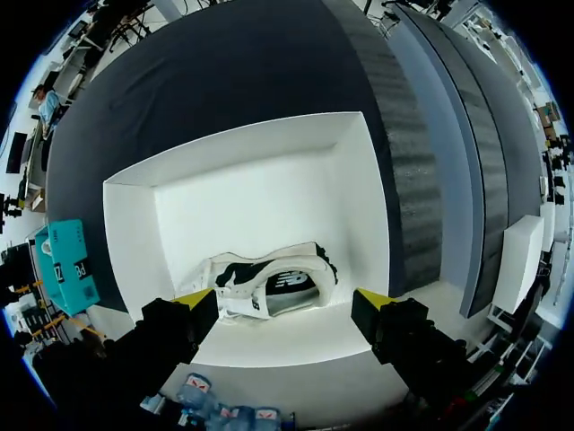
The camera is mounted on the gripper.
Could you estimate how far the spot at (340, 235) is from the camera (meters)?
0.324 meters

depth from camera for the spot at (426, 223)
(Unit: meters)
0.326 meters

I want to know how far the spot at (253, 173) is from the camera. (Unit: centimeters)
32.1 centimeters

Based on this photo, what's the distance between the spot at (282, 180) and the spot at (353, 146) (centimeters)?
13.7 centimeters

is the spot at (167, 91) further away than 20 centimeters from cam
yes

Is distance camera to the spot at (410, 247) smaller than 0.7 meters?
yes

